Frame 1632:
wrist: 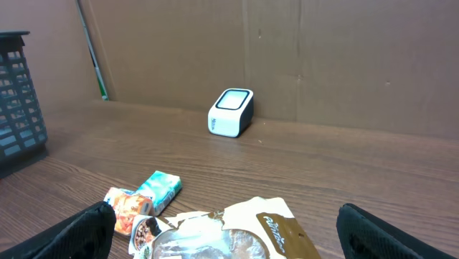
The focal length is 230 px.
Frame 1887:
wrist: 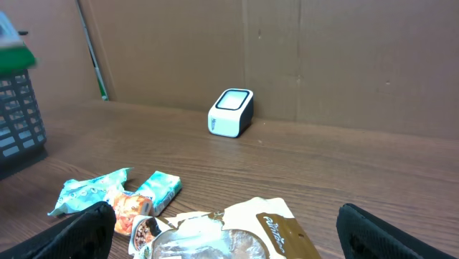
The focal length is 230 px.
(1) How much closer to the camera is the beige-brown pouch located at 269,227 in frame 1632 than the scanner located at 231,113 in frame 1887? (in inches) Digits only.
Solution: 10.9
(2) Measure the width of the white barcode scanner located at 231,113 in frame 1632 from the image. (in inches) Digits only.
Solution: 4.7
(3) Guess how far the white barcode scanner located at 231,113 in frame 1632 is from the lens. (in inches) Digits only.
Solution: 22.2
